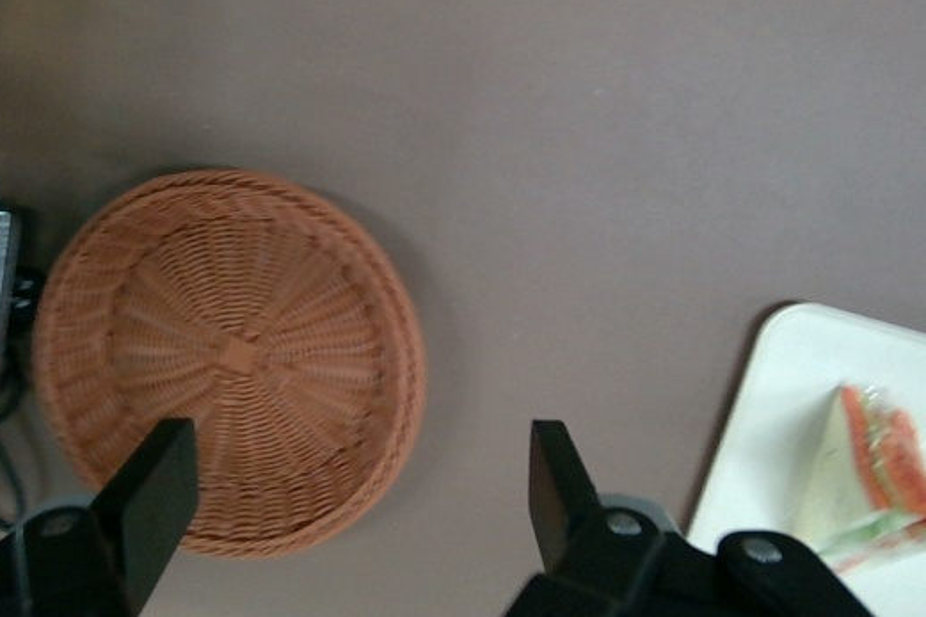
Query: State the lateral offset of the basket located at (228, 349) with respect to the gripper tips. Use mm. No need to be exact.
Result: left by 134 millimeters
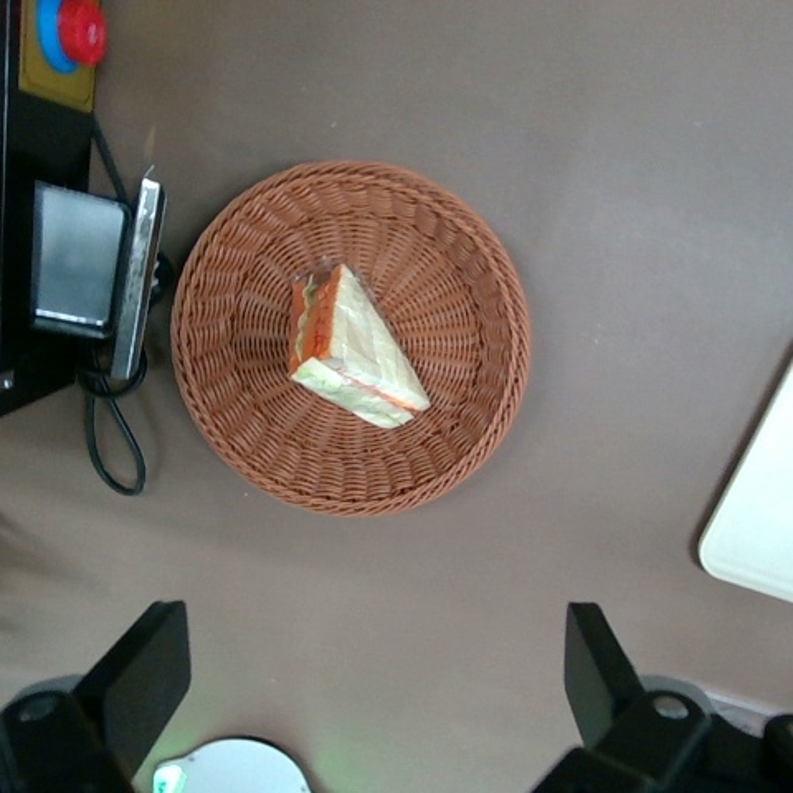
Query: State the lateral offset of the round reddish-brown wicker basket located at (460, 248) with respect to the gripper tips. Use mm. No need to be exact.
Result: right by 38 millimeters
